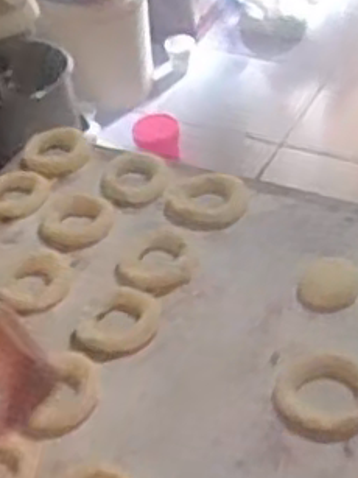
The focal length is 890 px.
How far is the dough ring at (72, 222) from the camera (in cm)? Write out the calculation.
Opposite edges: (39, 223), (113, 223)
Physical span ≈ 6.4 cm
Span in the image = 113 - 39 = 74 px
Distance = focal length · physical span / span in the image = 890 · 6.4 / 74 = 77.0 cm
